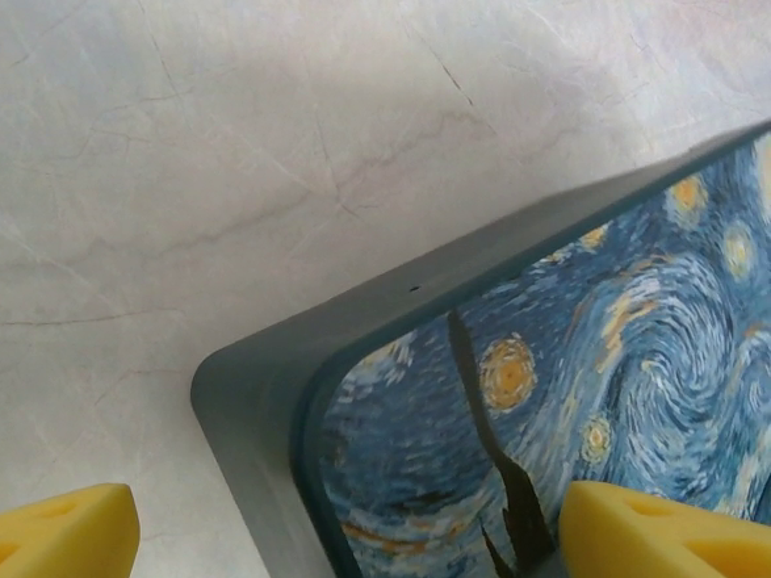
gap fingertips the tin at column 587, row 369 (inches):
2.0
